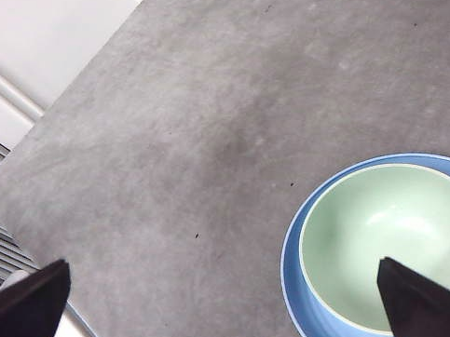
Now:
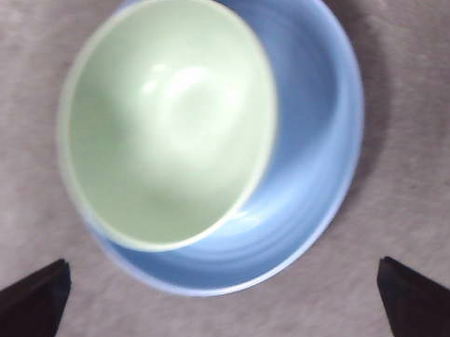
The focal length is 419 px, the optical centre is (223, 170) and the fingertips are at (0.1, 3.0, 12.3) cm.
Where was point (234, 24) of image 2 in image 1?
out of view
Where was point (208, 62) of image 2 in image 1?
[428, 219]
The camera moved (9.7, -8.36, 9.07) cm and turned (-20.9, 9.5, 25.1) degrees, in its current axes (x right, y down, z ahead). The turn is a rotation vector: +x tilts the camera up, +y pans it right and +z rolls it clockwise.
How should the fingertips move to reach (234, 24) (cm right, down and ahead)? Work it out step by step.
Match in image 1: out of view, so can't triangulate
Depth by eye ~ 21.5 cm
Right of the camera = (x - centre x) * depth / focal length = (234 - 223) * 21.5 / 419 = 0.6 cm
Down from the camera = (y - centre y) * depth / focal length = (24 - 170) * 21.5 / 419 = -7.5 cm
Offset = (right, down, depth) - fingertips = (0.6, -7.5, 21.5) - (0.1, 3.0, 12.3) = (0.5, -10.5, 9.2) cm
Between the fingers? no
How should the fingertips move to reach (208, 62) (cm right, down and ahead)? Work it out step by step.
Match in image 1: (428, 219)
Lens distortion: small
Corrected for the turn = (428, 219) rotated by (20.9, -9.5, -25.1) degrees = (326, -8)
Parallax in x = 326 - 208 = 118 px
Pixels from centre = 326 - 223 = 103 px
Depth = (focal length * move right - pixels from centre * move ahead) / parallax = (419 * 9.7 - 103 * 9.07) / 118 = (4064.3 - 934.21) / 118 = 3130.09 / 118 = 26.5 cm
Right of the camera = (x - centre x) * depth / focal length = (208 - 223) * 26.5 / 419 = -0.9 cm
Down from the camera = (y - centre y) * depth / focal length = (62 - 170) * 26.5 / 419 = -6.8 cm
Offset = (right, down, depth) - fingertips = (-0.9, -6.8, 26.5) - (0.1, 3.0, 12.3) = (-1.0, -9.8, 14.2) cm
Between the fingers? no
